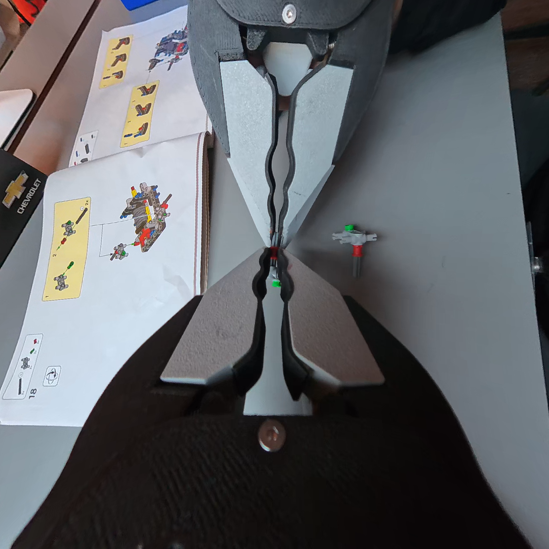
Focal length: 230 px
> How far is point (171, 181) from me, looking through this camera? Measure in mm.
223 mm
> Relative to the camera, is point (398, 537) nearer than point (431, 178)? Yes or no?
Yes
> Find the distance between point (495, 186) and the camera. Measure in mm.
164 mm
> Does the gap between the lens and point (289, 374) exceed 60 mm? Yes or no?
Yes
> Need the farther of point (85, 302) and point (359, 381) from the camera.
Point (85, 302)
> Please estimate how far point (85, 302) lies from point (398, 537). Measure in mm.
266 mm
